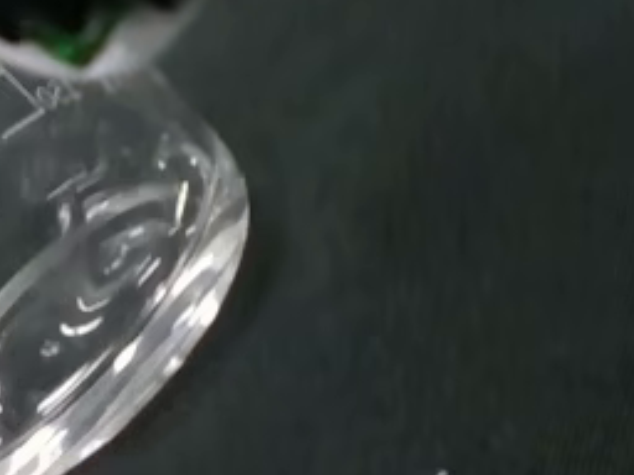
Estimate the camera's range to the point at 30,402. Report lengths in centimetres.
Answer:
18.4
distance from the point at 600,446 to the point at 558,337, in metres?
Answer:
0.015
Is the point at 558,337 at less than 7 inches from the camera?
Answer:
yes
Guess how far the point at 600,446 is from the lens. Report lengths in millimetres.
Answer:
121
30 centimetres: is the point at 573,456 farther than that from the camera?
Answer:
no
